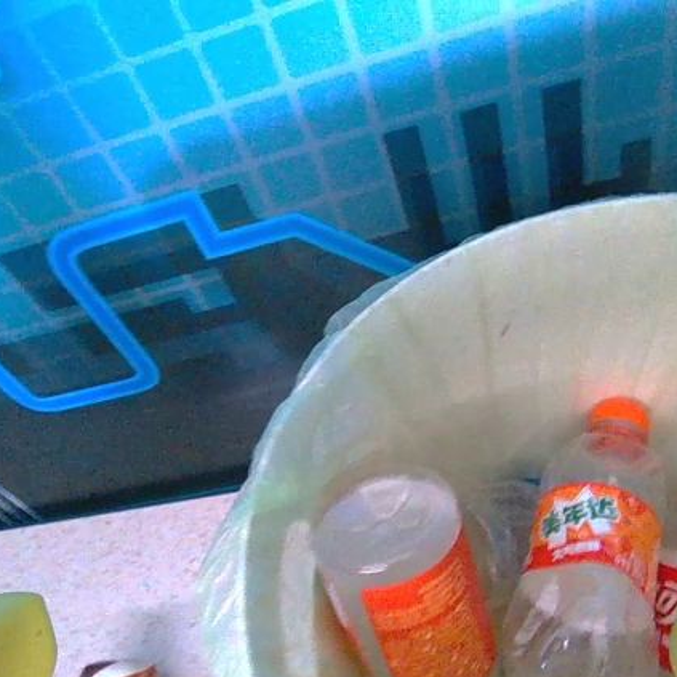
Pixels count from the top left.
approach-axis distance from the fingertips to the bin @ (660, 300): 19.6 centimeters.
